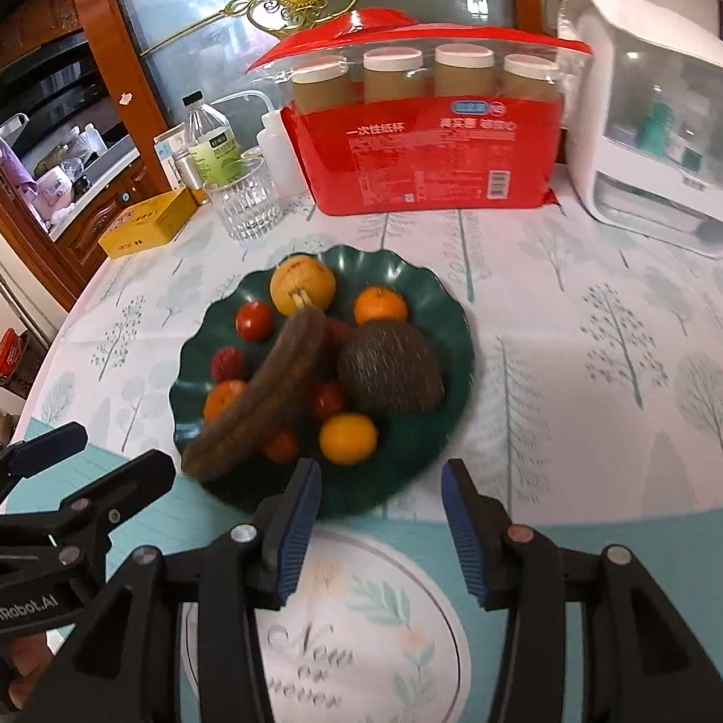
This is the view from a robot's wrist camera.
> To wedge a folded napkin into the gap between the browned banana and the dark brown fruit at (390,369), which side of the browned banana should it go against, from the camera's view: left or right?
right
> A gripper sweeps horizontally across the image from the right edge to the left edge. Which does it pass first, the browned banana or the dark brown fruit at (390,369)?
the dark brown fruit
